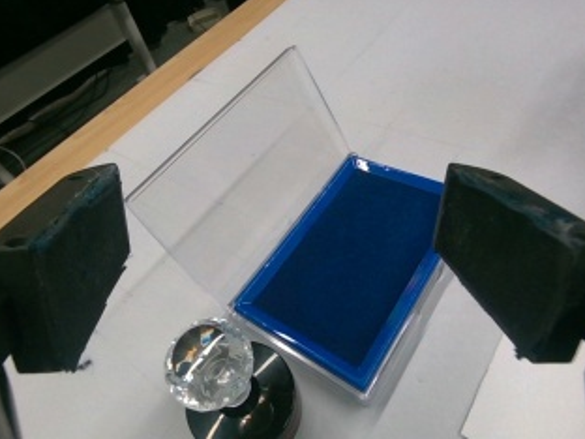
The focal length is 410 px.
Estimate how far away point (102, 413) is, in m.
0.219
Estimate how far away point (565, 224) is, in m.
0.072
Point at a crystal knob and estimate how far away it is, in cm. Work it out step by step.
Location: (209, 355)
Edge pixels: (209, 319), (209, 409)
Apparent size = 409 - 319 = 90 px
Real size ≈ 3.2 cm
Depth = focal length * real size / apparent size = 410 * 3.2 / 90 = 14.6 cm
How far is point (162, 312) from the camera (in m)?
0.252
